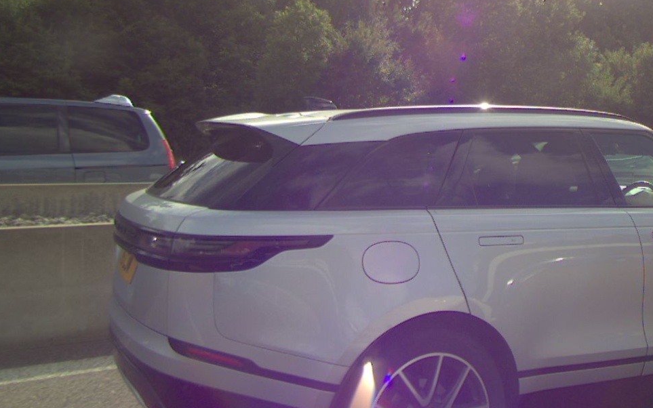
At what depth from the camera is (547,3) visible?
1743 inches

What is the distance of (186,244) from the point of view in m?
2.32

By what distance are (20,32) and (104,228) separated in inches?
1595

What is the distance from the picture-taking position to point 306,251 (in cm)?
242

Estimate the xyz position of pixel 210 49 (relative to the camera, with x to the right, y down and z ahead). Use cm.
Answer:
(-839, -1106, 5084)

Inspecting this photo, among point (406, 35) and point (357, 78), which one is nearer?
point (357, 78)

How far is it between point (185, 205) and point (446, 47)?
1536 inches

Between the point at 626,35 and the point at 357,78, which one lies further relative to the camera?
the point at 626,35

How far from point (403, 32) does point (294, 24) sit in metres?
28.3

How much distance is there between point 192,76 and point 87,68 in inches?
238

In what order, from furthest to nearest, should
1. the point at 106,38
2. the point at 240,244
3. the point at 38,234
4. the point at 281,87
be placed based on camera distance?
the point at 106,38 → the point at 281,87 → the point at 240,244 → the point at 38,234

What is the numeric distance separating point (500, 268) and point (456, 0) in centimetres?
3967

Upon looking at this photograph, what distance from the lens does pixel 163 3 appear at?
47475 mm

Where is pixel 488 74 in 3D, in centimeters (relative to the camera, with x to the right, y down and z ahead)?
(1004, -767, 4012)

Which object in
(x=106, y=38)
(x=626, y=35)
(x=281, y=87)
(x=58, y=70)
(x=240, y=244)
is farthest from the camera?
(x=626, y=35)

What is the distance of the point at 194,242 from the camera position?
2.34 m

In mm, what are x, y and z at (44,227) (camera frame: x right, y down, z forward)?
(-857, 62, 2260)

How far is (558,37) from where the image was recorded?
1635 inches

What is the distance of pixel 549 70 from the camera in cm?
4035

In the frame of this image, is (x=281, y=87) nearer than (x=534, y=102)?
Yes

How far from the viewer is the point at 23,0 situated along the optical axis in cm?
3992

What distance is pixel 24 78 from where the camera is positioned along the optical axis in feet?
124

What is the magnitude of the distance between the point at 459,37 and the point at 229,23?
696 inches
